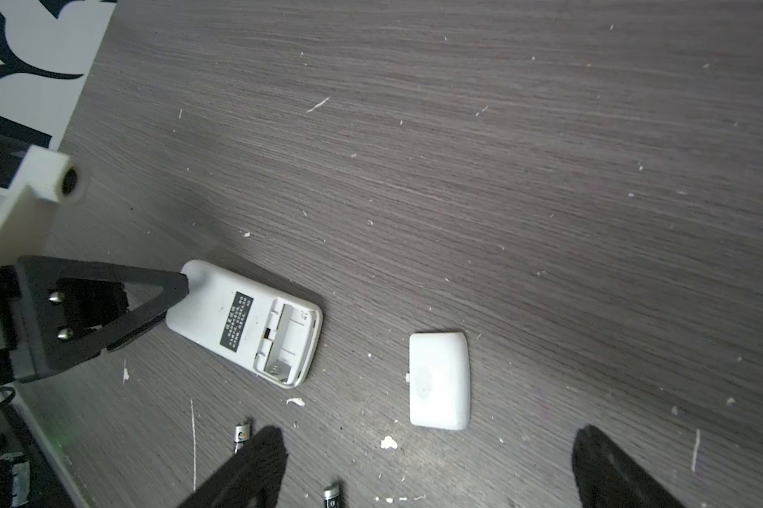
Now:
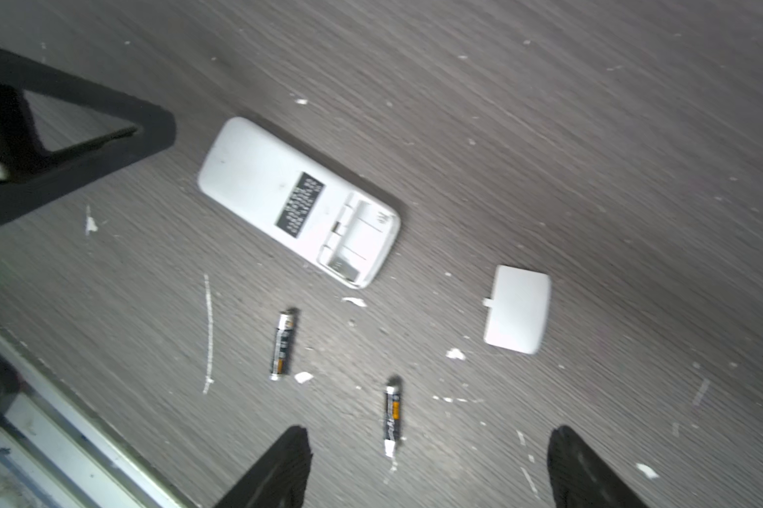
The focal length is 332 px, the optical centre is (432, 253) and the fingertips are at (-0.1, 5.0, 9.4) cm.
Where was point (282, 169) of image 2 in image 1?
[222, 293]
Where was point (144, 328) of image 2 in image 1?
[153, 459]
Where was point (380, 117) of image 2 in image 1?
[299, 227]
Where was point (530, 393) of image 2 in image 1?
[473, 480]
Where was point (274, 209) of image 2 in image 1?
[218, 330]
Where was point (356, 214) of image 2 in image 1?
[287, 317]
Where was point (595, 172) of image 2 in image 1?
[487, 211]
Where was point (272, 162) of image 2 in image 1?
[214, 290]
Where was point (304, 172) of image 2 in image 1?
[237, 291]
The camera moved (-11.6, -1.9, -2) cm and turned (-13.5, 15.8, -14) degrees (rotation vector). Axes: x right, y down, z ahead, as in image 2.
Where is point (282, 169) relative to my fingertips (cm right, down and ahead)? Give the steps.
Match in image 1: (222, 293)
Lens distortion: small
Corrected for the turn = (222, 293) rotated by (13.5, -15.8, 14) degrees = (62, 134)
Disparity in x = 62 - 282 = -220 px
Pixels from centre = 62 - 432 = -370 px
Depth = (focal length * move right - pixels from centre * move ahead) / disparity = (332 * (-11.6) - (-370) * (-2)) / (-220) = (-3851.2 - 740) / (-220) = -4591.2 / (-220) = 20.9 cm
Right of the camera ≈ -9.4 cm
Down from the camera ≈ -5.0 cm
Offset = (right, down, depth) - fingertips = (-9.4, -5.0, 20.9) - (-0.1, 5.0, 9.4) = (-9.3, -10.0, 11.5) cm
Between the fingers? no
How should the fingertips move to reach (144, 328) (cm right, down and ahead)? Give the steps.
Match in image 1: (153, 459)
Lens distortion: small
Corrected for the turn = (153, 459) rotated by (13.5, -15.8, 14) degrees = (-57, 315)
Disparity in x = -57 - 144 = -201 px
Pixels from centre = -57 - 432 = -489 px
Depth = (focal length * move right - pixels from centre * move ahead) / disparity = (332 * (-11.6) - (-489) * (-2)) / (-201) = (-3851.2 - 978) / (-201) = -4829.2 / (-201) = 24.0 cm
Right of the camera ≈ -20.8 cm
Down from the camera ≈ 5.0 cm
Offset = (right, down, depth) - fingertips = (-20.8, 5.0, 24.0) - (-0.1, 5.0, 9.4) = (-20.7, 0.0, 14.6) cm
Between the fingers? no
